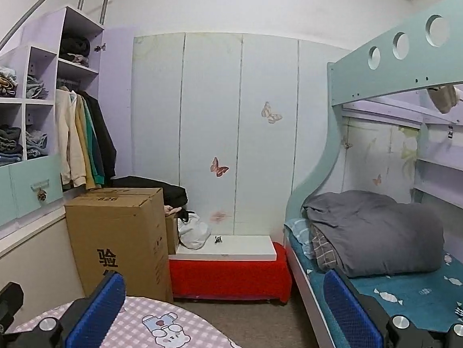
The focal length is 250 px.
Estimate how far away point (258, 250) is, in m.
1.593
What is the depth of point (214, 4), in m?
1.377
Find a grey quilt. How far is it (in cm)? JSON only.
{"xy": [378, 235], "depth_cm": 111.4}
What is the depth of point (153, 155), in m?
1.680
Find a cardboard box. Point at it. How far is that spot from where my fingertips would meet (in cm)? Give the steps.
Where the fingertips would meet: at (227, 269), depth ≈ 12.9 cm
Cardboard box: at (170, 221), depth ≈ 147.9 cm
Forward = object depth − fingertip depth = 147.9 − 12.9 = 135.0 cm
Right of the fingertips ≈ -33.2 cm
Down from the fingertips ≈ 8.3 cm
Straight-line distance = √(forward² + right² + down²) = √(135.0² + (-33.2)² + 8.3²) = 139.3 cm
